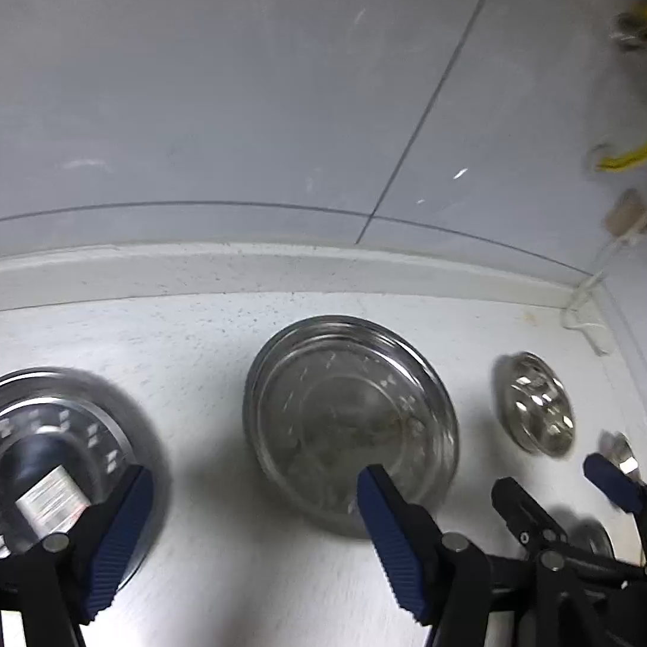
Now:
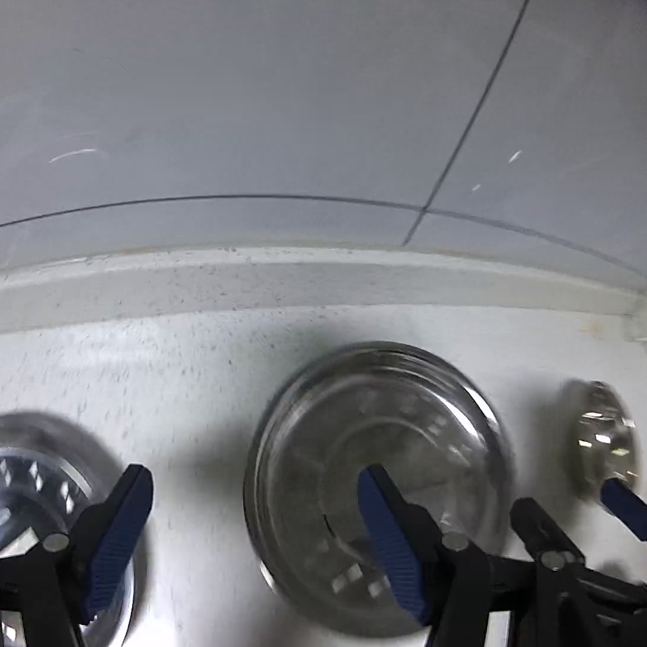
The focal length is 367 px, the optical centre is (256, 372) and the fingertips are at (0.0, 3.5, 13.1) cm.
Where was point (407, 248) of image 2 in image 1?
[358, 246]
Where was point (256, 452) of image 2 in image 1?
[247, 398]
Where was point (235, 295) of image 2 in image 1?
[226, 281]
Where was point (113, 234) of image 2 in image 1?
[134, 227]
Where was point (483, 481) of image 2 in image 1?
[429, 428]
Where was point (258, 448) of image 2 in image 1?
[248, 395]
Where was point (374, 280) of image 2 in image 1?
[333, 271]
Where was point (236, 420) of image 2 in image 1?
[230, 373]
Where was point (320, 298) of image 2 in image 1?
[290, 285]
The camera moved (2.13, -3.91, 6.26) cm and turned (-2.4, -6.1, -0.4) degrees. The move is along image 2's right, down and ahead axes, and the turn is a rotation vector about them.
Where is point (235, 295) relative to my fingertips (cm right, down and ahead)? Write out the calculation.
Match in image 1: (226, 281)
Lens distortion: small
Corrected for the turn = (226, 281) rotated by (2.4, 6.1, 0.4) degrees = (266, 265)
Shift in x = 266 - 235 = 31 px
Pixels from centre = 266 - 256 = 10 px
Depth = (focal length · move right - pixels from centre · move ahead) / shift = (367 · 2.13 - 10 · 6.26) / 31 = (781.71 - 62.6) / 31 = 719.11 / 31 = 23.2 cm
Right of the camera = (x - centre x) · depth / focal length = (235 - 256) · 23.2 / 367 = -1.3 cm
Down from the camera = (y - centre y) · depth / focal length = (295 - 372) · 23.2 / 367 = -4.9 cm
Offset = (right, down, depth) - fingertips = (-1.3, -4.9, 23.2) - (0.0, 3.5, 13.1) = (-1.3, -8.4, 10.1) cm
Between the fingers? no
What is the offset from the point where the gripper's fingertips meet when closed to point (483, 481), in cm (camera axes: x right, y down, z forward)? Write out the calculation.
Match in image 1: (429, 428)
Lens distortion: too large to triangulate
Depth ≈ 20.8 cm
Right of the camera ≈ 15.5 cm
Down from the camera ≈ 7.5 cm
Offset = (right, down, depth) - fingertips = (15.5, 7.5, 20.8) - (0.0, 3.5, 13.1) = (15.5, 4.0, 7.7) cm
Between the fingers? no
